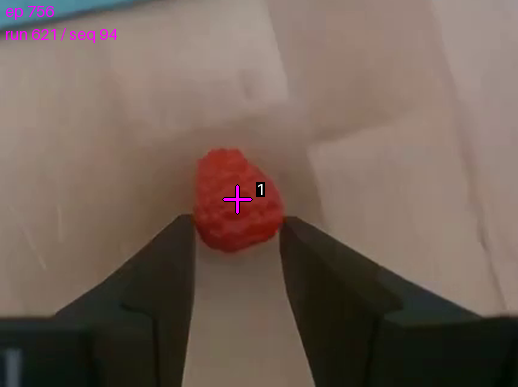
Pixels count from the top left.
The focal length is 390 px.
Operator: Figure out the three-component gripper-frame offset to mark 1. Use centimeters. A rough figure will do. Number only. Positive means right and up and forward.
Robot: [+0, +1, +0]
